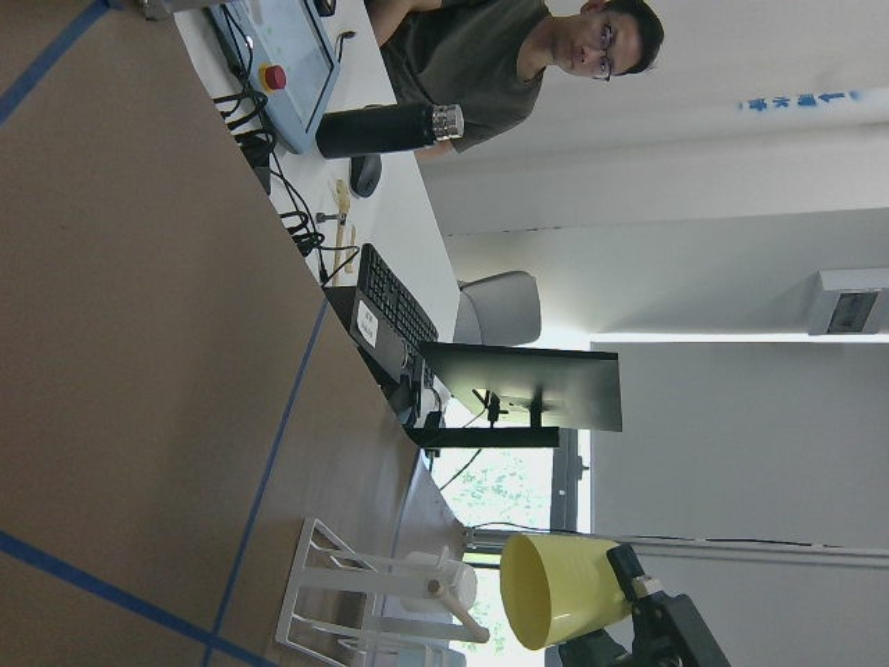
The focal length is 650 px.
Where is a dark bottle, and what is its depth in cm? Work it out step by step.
Pixel: (411, 125)
Edges: (386, 106), (391, 150)
Apparent size = sqrt((391 - 386)**2 + (150 - 106)**2) = 44 px
Real size ~ 6.6 cm
Depth = focal length * real size / apparent size = 650 * 6.6 / 44 = 97.5 cm
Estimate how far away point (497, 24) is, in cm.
160.3
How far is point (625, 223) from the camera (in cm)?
229.7
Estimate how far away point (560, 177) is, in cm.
247.5
